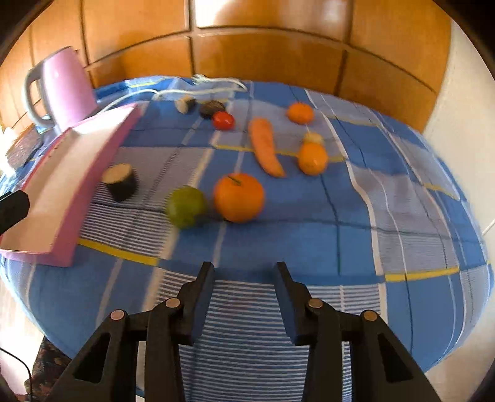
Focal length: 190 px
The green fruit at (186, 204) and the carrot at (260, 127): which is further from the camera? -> The carrot lies farther out.
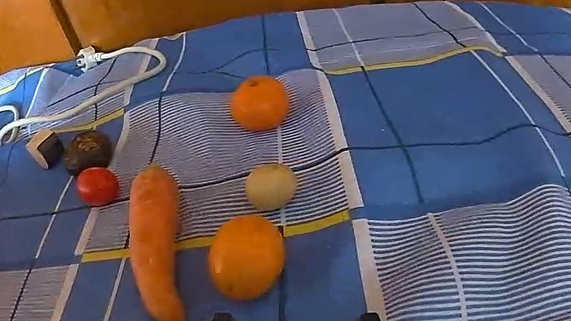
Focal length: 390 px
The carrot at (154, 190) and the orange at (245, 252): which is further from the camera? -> The carrot lies farther out.
